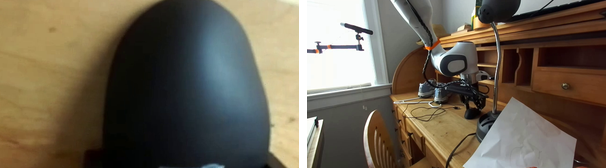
Which one is more in the foreground, the surface at 181,28 or the surface at 13,99?
The surface at 181,28
Work out how far the black mouse at pixel 186,96 is from the camera's viewpoint. Spell it out.
Thirteen centimetres
I'd like the distance from the camera to the surface at 200,31. Spell it out.
Thirteen centimetres
For this image, is the surface at 211,80 less than 26 centimetres away from the camera? Return a boolean.
True
